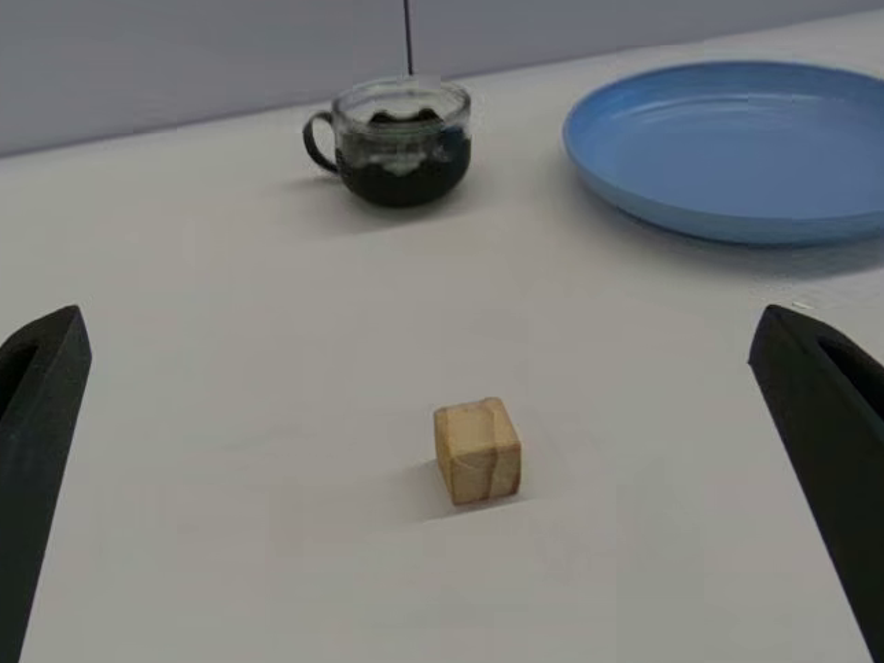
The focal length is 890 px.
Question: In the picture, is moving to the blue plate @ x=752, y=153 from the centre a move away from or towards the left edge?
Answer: away from

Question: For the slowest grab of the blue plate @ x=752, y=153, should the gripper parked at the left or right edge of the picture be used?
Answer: left

